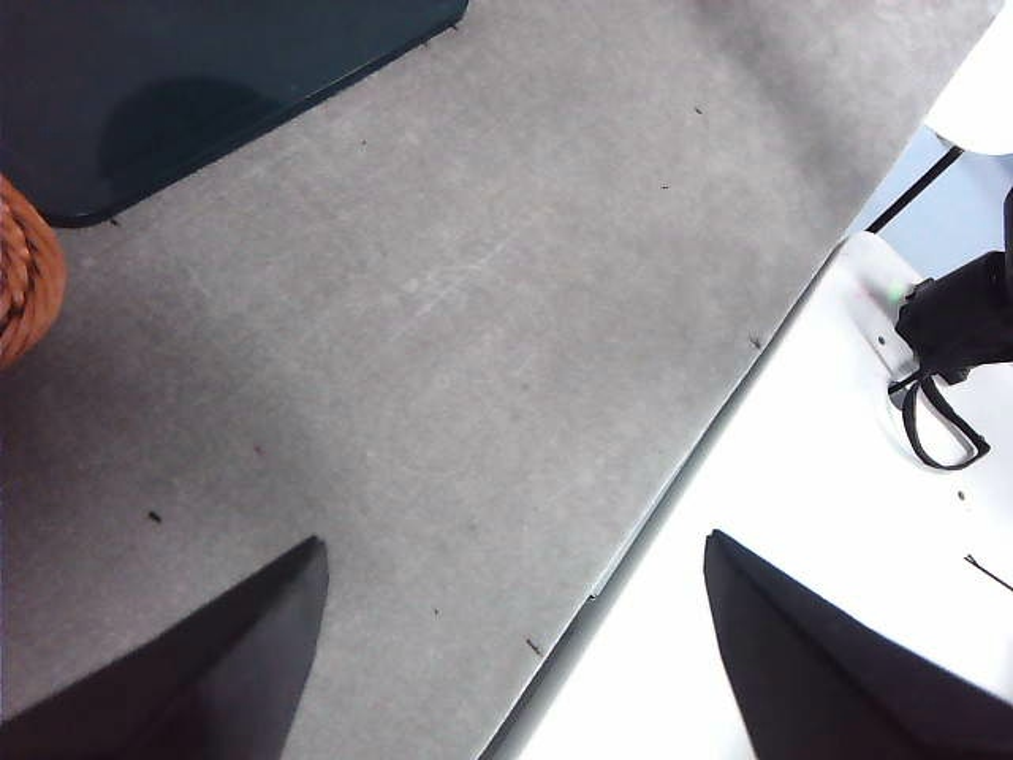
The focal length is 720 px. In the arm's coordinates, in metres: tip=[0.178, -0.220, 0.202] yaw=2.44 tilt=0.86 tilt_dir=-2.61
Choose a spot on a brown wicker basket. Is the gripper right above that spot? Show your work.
Brown wicker basket: at (34, 269)
Where the gripper would land: (355, 646)
Gap right in the picture: about -0.117 m
Gap up in the picture: about 0.098 m
Picture right, in the arm's axes = (cos(yaw), sin(yaw)) = (cos(2.44), sin(2.44)) = (-0.764, 0.645)
Picture up, in the arm's axes = (-sin(yaw), cos(yaw)) = (-0.645, -0.764)
Move = gap right * picture right + gap up * picture up = -0.117 * (-0.764, 0.645) + 0.098 * (-0.645, -0.764) = (0.026, -0.150) m
New position = tip + move = (0.178, -0.220) + (0.026, -0.150) = (0.204, -0.370) m
Distance to move = sqrt(0.026^2 + (-0.150)^2) = 0.152 m
Lined up (within 0.02 m)? 0.152 >= 0.02, so no
